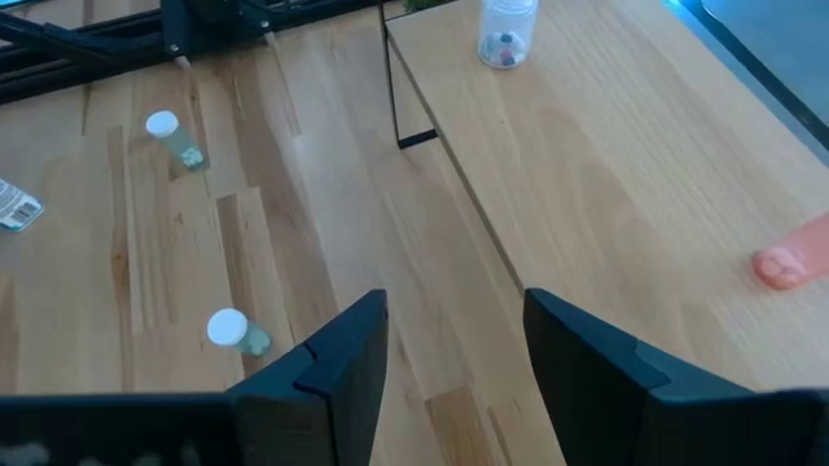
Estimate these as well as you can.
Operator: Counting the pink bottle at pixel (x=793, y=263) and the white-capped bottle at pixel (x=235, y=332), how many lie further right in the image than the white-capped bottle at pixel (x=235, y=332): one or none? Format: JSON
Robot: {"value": "one"}
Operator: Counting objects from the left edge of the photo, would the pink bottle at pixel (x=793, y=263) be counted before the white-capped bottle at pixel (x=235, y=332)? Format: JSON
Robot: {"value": "no"}
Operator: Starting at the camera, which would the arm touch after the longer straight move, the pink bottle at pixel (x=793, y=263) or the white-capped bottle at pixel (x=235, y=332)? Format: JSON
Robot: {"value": "the white-capped bottle"}
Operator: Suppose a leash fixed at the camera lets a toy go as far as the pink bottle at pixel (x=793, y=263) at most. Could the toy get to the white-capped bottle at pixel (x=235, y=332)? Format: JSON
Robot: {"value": "no"}
